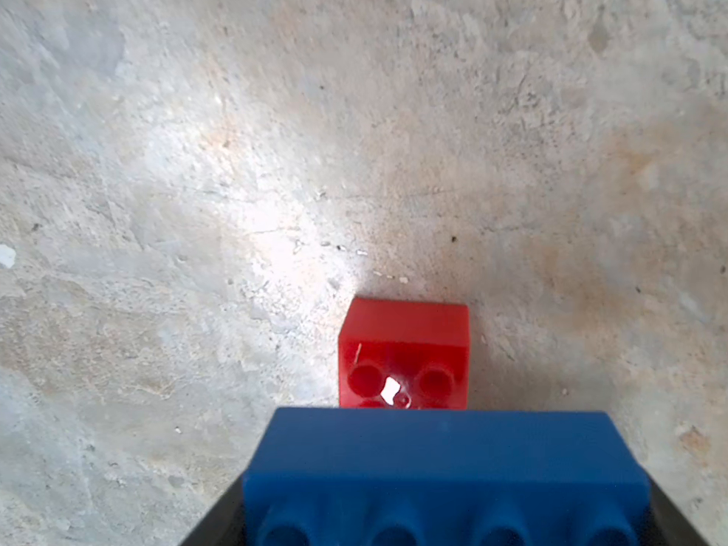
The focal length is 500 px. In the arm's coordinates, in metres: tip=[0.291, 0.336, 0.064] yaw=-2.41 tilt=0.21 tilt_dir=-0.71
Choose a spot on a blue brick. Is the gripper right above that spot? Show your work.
Blue brick: pixel (451, 516)
Spot straight below the gripper: (440, 406)
Gap right in the image ~ 0.003 m
Gap up in the image ~ 0.016 m (measured in the arm's xy plane; from this camera angle, the point appears below the landing spot)
Image right, in the arm's axes = (cos(yaw), sin(yaw)) = (cos(-2.41), sin(-2.41)) = (-0.744, -0.668)
Image up, in the arm's axes = (-sin(yaw), cos(yaw)) = (0.668, -0.744)
Move = gap right * image right + gap up * image up = 0.003 * (-0.744, -0.668) + 0.016 * (0.668, -0.744) = (0.008, -0.014) m
Goal = tip + move = (0.291, 0.336) + (0.008, -0.014) = (0.299, 0.322) m
Distance to move = sqrt(0.008**2 + (-0.014)**2) = 0.016 m
Lined up (within 0.02 m)? 0.016 < 0.02, so yes
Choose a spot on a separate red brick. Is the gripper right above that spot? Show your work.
Separate red brick: pixel (402, 340)
Spot straight below the gripper: (440, 406)
Gap right in the image ~ -0.009 m
Gap up in the image ~ 0.014 m
Image right, in the arm's axes = (cos(yaw), sin(yaw)) = (cos(-2.41), sin(-2.41)) = (-0.744, -0.668)
Image up, in the arm's axes = (-sin(yaw), cos(yaw)) = (0.668, -0.744)
Move = gap right * image right + gap up * image up = -0.009 * (-0.744, -0.668) + 0.014 * (0.668, -0.744) = (0.016, -0.004) m
Goal = tip + move = (0.291, 0.336) + (0.016, -0.004) = (0.307, 0.332) m
Distance to move = sqrt(0.016**2 + (-0.004)**2) = 0.016 m
Lined up (within 0.02 m)? 0.016 < 0.02, so yes
